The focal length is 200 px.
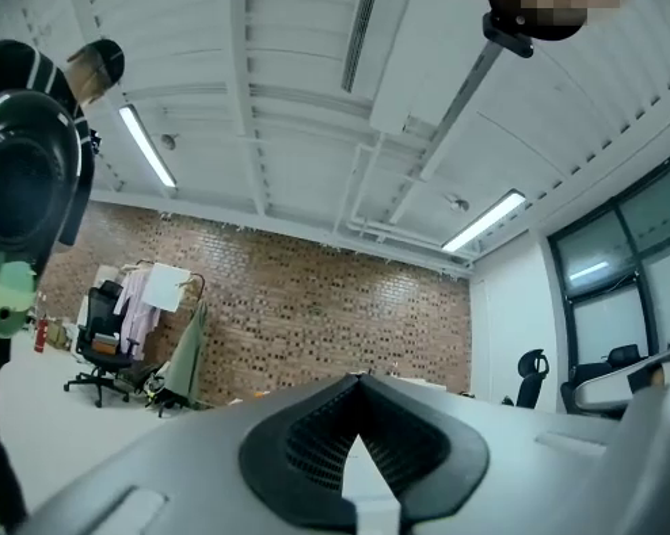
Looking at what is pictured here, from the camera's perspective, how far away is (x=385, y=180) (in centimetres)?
218.3

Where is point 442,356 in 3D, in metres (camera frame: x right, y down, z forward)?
(1.491, 1.248, 2.453)

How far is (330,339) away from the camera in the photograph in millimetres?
2378

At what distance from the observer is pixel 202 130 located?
185.8cm

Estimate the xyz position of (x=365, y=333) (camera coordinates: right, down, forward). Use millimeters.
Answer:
(378, 838, 2458)

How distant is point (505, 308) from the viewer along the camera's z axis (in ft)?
6.97

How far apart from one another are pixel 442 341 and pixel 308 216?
2694 millimetres

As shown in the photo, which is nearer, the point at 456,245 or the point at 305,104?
the point at 305,104

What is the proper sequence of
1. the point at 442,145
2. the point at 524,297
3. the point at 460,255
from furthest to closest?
the point at 460,255 → the point at 524,297 → the point at 442,145

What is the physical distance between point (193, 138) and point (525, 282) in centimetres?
433.6

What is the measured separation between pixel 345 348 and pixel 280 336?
794 millimetres

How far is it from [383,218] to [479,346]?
2321 millimetres

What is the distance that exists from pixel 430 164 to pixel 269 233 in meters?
2.17

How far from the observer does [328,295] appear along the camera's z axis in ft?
8.46

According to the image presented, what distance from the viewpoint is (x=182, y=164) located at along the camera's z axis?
2341 millimetres

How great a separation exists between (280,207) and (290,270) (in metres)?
1.02

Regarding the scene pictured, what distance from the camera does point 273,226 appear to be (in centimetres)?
281.3

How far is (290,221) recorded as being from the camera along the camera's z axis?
2890mm

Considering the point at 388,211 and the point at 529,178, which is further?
the point at 388,211

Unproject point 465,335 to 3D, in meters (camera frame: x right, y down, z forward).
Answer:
(1.965, 1.018, 2.615)

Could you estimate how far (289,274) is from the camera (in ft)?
8.57

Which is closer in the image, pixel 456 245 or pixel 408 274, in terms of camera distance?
pixel 456 245

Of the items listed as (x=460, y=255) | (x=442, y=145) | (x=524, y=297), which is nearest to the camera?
(x=442, y=145)
